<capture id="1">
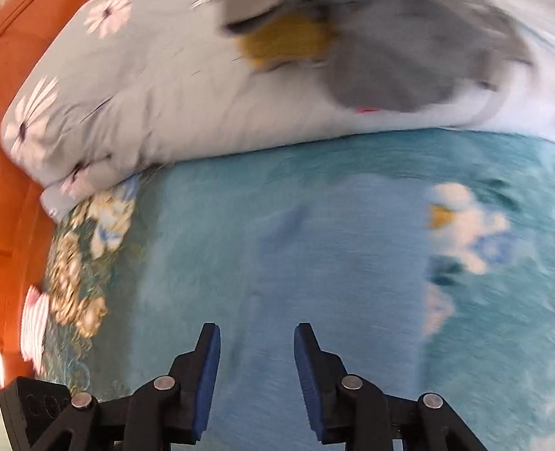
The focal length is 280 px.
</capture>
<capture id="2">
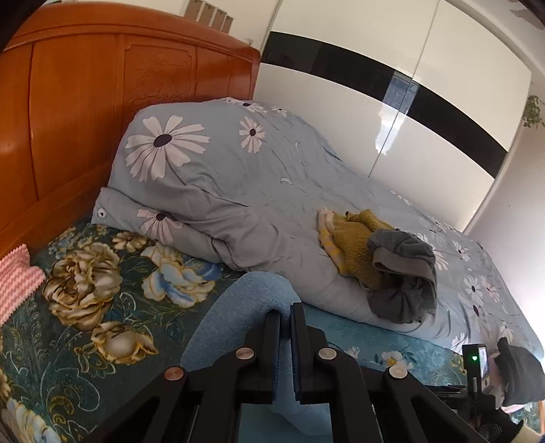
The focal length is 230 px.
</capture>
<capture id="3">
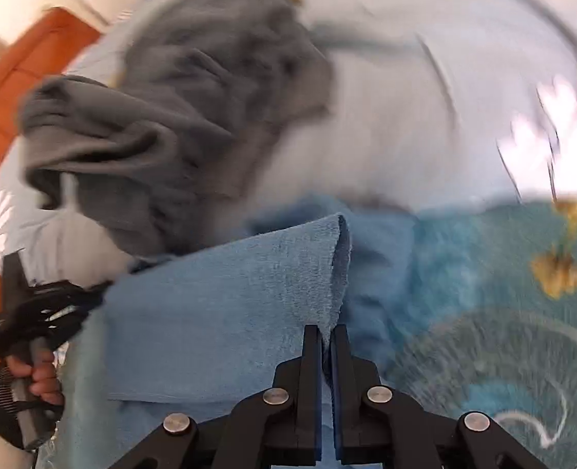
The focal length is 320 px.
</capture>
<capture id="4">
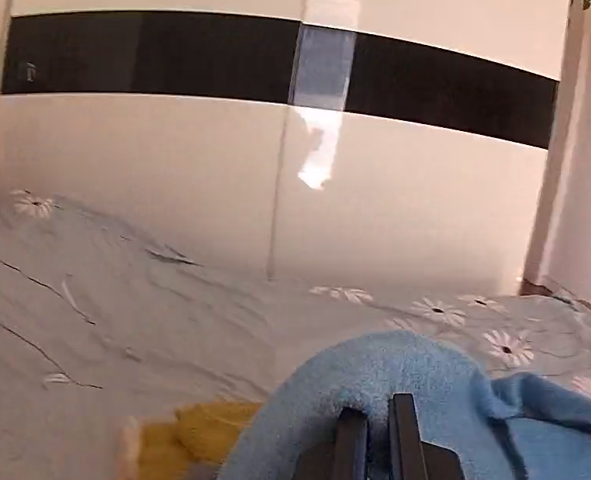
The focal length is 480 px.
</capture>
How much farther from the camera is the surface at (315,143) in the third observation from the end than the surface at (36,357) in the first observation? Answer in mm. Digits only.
786
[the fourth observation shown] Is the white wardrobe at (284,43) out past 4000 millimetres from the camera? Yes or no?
no
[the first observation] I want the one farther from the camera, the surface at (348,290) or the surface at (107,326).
surface at (107,326)
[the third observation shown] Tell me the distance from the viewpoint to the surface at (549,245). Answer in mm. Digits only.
120
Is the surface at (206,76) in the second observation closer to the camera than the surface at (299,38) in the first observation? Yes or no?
no
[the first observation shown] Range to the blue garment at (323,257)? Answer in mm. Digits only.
221
